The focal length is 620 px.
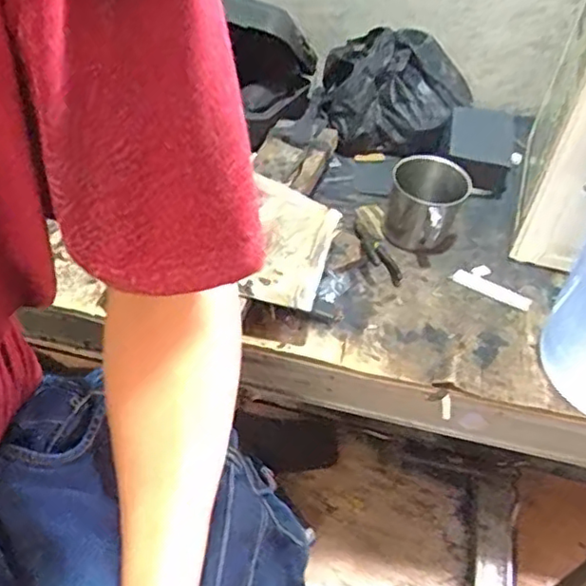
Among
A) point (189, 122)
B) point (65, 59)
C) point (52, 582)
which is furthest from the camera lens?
point (52, 582)

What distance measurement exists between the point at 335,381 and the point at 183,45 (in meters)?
0.43

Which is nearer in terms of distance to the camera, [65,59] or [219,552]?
[65,59]

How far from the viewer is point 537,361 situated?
2.045ft

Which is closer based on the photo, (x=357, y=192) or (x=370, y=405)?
(x=370, y=405)

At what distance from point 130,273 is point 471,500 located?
4.088ft

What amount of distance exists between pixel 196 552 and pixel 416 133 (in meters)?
0.65

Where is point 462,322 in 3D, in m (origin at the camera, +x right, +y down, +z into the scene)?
(0.174, 0.035, 0.664)

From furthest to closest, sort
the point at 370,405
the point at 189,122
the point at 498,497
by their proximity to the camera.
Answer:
the point at 498,497 → the point at 370,405 → the point at 189,122

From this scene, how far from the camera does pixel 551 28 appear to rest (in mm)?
961

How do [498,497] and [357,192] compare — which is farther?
[498,497]

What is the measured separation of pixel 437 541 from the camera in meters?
1.31

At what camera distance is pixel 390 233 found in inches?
29.10

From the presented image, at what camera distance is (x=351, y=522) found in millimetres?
1329

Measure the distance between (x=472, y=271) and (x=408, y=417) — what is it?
18.1 centimetres

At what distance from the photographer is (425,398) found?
0.61 metres

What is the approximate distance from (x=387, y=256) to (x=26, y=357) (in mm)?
409

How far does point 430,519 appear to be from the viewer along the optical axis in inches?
53.16

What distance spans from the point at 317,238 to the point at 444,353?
0.17m

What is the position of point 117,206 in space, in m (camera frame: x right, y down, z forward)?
(-0.082, -0.038, 0.290)

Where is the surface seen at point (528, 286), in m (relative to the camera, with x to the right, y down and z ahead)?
(0.251, -0.001, 0.699)

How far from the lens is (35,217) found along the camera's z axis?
287 mm

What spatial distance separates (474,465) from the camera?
1.43 metres
